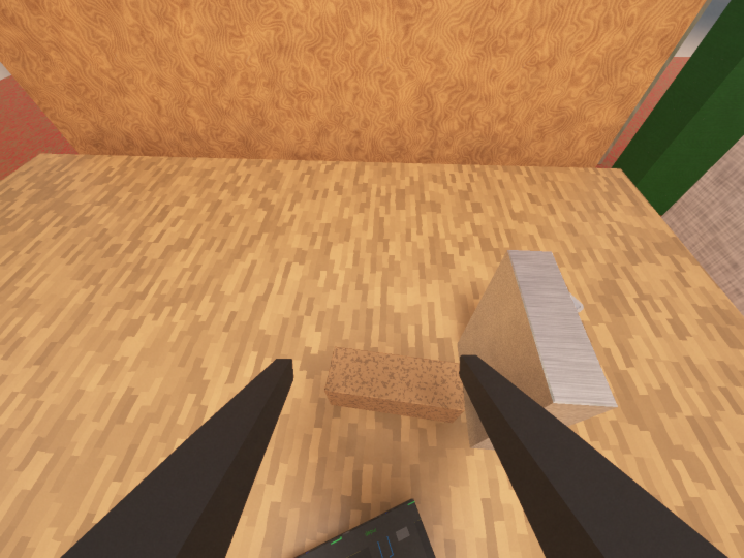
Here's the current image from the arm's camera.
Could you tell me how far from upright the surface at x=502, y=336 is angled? 0°
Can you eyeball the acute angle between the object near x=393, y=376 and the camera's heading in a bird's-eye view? 81°
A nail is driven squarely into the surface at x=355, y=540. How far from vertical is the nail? 0°
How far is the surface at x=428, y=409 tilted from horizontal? 89°
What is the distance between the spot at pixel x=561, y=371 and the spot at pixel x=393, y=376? 14.0 cm
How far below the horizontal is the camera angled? 52°
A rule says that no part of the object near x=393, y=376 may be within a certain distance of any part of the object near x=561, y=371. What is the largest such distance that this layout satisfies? 1.1 cm
